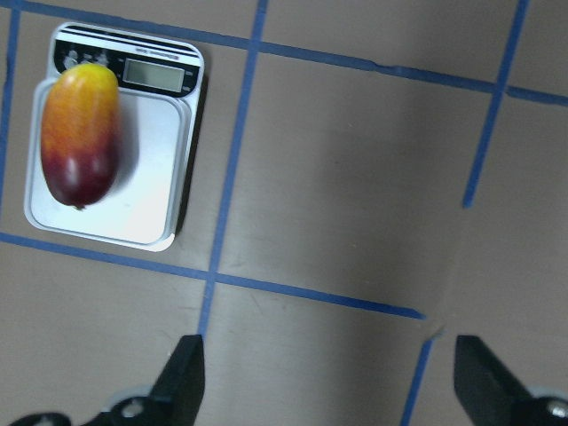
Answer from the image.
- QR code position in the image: no QR code in this image
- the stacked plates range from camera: no stacked plates visible
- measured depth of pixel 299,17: 39.4 cm
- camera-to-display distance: 38.4 cm
